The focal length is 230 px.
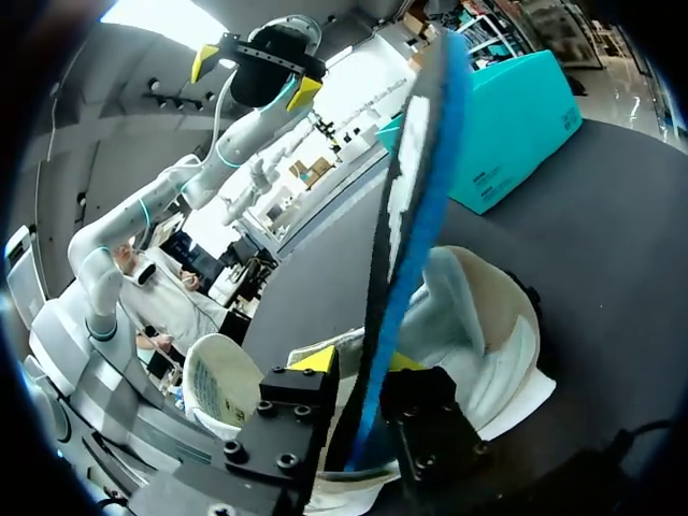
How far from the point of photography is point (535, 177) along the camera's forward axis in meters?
0.216

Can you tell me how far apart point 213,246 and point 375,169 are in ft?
17.639

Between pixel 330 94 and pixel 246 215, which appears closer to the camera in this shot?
pixel 246 215

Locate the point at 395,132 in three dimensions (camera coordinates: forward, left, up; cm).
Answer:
(33.6, -6.1, 22.6)

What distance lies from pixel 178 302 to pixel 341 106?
169.23 inches

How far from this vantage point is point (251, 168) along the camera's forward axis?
4.042 feet

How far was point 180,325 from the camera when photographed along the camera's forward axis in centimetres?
87.6

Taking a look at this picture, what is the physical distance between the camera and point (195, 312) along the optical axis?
945mm

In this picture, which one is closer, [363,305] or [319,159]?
[363,305]

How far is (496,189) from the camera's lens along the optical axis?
0.238 m

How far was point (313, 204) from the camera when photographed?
4.914 ft

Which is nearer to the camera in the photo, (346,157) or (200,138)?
(346,157)

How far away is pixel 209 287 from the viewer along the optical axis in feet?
7.400

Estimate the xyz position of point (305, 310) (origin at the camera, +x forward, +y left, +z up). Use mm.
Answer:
(442, 108, -92)

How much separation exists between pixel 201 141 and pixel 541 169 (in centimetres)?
563.8

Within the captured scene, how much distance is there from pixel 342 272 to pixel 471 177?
0.950 feet

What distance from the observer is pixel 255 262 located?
210.9cm

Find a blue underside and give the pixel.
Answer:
[404, 247]
